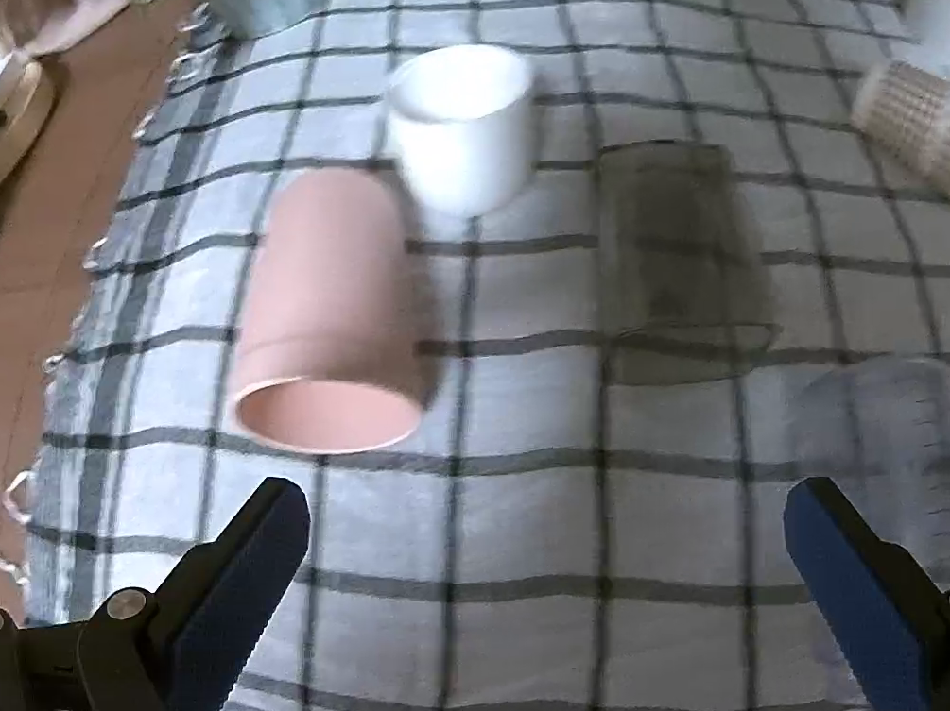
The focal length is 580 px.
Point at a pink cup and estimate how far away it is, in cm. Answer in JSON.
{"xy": [331, 309], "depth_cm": 19.3}
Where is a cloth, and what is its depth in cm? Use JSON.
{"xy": [554, 620], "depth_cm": 20.4}
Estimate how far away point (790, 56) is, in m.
0.344
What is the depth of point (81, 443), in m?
0.233
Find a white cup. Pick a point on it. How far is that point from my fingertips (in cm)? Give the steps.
Where the fingertips would meet: at (545, 468), depth ~ 13.1 cm
White cup: at (463, 125), depth ~ 22.4 cm
Forward = object depth - fingertip depth = 22.4 - 13.1 = 9.3 cm
Right of the fingertips ~ -3.3 cm
Down from the fingertips ~ -11.2 cm
Total distance = sqrt(forward**2 + right**2 + down**2) = sqrt(9.3**2 + (-3.3)**2 + (-11.2)**2) = 14.9 cm
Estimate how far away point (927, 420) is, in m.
0.232
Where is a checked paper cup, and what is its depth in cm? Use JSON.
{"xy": [927, 130], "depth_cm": 25.9}
